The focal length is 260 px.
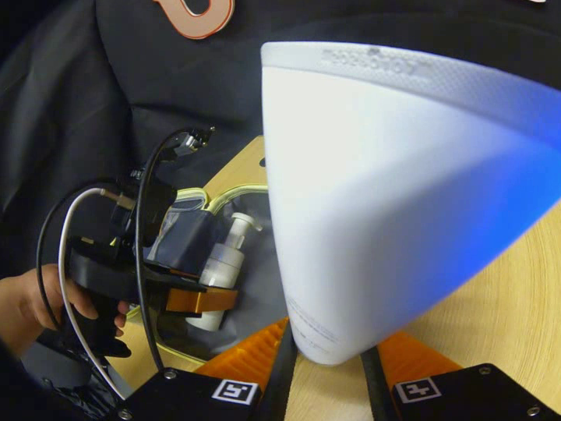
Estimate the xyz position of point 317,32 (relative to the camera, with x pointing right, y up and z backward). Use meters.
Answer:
(0.053, 0.395, -0.370)

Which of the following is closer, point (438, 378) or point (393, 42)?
point (438, 378)

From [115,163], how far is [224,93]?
53.8 centimetres

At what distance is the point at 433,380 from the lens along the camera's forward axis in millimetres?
56

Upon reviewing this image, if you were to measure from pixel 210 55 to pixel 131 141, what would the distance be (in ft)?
1.87

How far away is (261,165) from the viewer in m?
0.62

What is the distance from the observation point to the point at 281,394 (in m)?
0.07

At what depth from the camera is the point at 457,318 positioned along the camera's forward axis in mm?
202

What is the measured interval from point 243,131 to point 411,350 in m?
0.83

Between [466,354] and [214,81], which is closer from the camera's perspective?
[466,354]

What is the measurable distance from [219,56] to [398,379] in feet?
2.40

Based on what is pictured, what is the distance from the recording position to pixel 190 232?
14.32 inches

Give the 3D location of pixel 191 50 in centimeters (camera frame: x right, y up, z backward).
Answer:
(-27.4, 49.7, -53.4)

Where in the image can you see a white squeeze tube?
(399, 189)

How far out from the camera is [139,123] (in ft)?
2.82

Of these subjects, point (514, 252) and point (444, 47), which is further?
point (444, 47)

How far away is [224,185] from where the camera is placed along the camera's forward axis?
605mm

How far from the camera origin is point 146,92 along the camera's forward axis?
0.78 m
